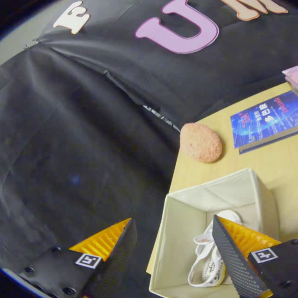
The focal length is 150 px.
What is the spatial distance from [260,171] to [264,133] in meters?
0.121

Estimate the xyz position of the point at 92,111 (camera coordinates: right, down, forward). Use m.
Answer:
(-0.275, -0.209, 0.688)

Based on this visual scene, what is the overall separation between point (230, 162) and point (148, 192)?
0.439 metres

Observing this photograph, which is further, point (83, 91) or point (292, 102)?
point (83, 91)

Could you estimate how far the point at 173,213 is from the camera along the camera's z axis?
30.4cm

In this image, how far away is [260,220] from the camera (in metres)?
0.128

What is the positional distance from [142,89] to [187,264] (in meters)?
0.854

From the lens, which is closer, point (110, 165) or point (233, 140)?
point (233, 140)

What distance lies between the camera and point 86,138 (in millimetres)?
629

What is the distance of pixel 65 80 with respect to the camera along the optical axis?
625mm

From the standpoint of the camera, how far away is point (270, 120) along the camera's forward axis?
13.09 inches

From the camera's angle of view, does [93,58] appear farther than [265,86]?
Yes

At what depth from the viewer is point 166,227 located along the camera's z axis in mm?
273

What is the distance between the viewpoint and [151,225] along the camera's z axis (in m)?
0.655

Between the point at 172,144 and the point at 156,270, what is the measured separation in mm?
777

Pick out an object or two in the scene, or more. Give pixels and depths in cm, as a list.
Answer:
- open cream fabric storage box [184,230]: 29.2 cm

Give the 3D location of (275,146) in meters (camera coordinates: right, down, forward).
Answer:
(0.339, -0.018, 0.314)

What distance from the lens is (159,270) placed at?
202 mm
